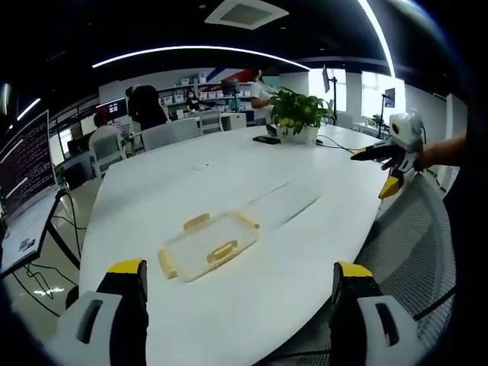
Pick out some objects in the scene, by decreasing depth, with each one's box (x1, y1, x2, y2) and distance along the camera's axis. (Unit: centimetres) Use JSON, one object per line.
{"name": "black monitor", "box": [221, 80, 239, 95], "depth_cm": 410.9}
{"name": "gray mesh chair", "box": [199, 110, 223, 135], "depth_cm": 326.7}
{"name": "gray mesh chair", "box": [337, 113, 354, 130], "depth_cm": 281.5}
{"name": "gray mesh chair", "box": [141, 117, 200, 151], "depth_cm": 111.7}
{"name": "black smartphone", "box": [252, 136, 281, 145], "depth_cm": 94.5}
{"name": "green potted plant", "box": [270, 88, 332, 144], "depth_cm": 78.9}
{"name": "clear plastic container", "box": [159, 210, 260, 281], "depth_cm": 29.3}

